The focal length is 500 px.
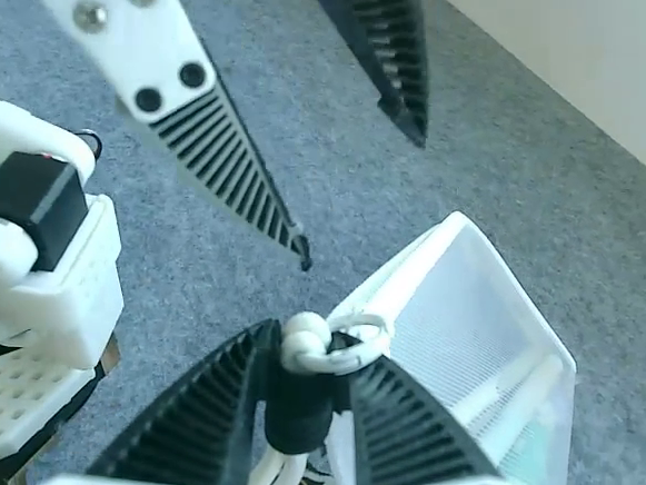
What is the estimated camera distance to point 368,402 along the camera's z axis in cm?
9.7

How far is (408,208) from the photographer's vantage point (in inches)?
15.13

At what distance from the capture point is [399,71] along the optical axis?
141 mm

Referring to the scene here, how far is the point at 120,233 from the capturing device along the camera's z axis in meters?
0.316

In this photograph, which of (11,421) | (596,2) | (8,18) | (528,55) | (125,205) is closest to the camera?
(11,421)

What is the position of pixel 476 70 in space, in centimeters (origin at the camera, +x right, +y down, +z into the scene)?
(16.5, -18.5, 53.7)

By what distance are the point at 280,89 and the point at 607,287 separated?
0.311 metres

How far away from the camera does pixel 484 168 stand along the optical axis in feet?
1.428

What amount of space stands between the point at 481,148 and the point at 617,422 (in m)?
0.247

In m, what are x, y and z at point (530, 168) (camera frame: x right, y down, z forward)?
(0.187, -0.067, 0.449)

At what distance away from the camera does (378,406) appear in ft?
0.312

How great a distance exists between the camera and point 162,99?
0.108 metres

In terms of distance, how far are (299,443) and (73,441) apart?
0.175 m

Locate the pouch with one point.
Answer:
(464, 319)

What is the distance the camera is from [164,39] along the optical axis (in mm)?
100

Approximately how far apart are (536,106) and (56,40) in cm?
45.5

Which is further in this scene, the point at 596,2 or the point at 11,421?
the point at 596,2

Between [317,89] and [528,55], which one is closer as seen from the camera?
[317,89]
